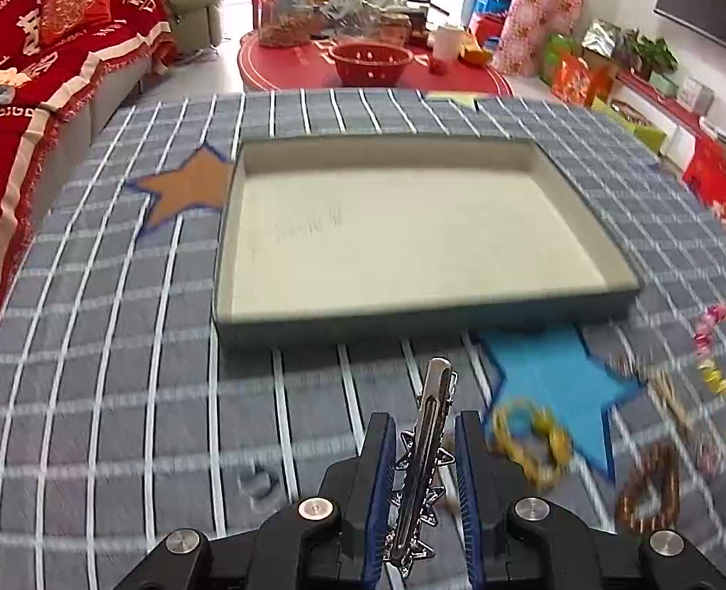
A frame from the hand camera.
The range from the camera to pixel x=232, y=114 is 48.6 centimetres.
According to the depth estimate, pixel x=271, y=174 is 38.8 centimetres from the camera.
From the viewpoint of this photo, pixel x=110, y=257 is 31.1 centimetres away.
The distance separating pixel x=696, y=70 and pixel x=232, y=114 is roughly 238.0 centimetres.
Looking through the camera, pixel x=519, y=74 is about 236.3 centimetres away.
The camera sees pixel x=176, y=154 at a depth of 41.9 centimetres.
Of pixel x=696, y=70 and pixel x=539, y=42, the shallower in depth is pixel x=696, y=70.
